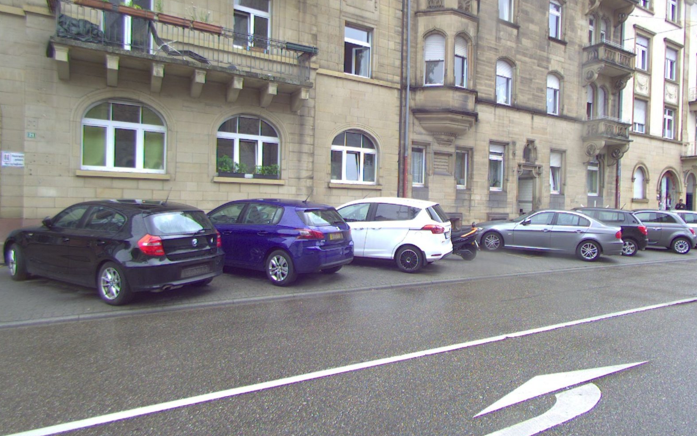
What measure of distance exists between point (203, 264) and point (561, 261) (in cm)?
934

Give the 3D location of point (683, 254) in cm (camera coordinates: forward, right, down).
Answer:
(1463, 1165, 121)

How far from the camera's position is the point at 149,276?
20.7 feet

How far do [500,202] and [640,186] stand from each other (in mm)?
12397

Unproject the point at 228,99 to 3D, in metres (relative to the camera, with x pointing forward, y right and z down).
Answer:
(13.01, -3.54, -3.37)

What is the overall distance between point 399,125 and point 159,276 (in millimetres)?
11892

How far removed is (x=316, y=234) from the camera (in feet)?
25.8

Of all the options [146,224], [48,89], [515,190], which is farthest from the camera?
[515,190]

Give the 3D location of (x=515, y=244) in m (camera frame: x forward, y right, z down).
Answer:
(13.32, 5.17, 0.79)

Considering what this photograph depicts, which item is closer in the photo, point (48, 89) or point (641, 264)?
point (48, 89)

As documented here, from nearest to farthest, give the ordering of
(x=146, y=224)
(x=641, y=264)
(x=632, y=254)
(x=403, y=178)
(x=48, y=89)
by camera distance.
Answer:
1. (x=146, y=224)
2. (x=48, y=89)
3. (x=641, y=264)
4. (x=632, y=254)
5. (x=403, y=178)

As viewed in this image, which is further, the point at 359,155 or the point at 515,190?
the point at 515,190

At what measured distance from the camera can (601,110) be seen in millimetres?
23221

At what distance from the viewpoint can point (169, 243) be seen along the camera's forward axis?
6568mm

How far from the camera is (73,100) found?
11.2 m

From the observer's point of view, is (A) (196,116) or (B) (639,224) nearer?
(A) (196,116)

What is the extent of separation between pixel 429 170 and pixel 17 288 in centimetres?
1371

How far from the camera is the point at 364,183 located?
15795mm

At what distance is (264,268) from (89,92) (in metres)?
7.22

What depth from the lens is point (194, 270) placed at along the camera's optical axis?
6.74 m

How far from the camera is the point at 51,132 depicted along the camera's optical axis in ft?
36.2

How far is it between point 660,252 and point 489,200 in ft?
21.8

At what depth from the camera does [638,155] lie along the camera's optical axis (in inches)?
981
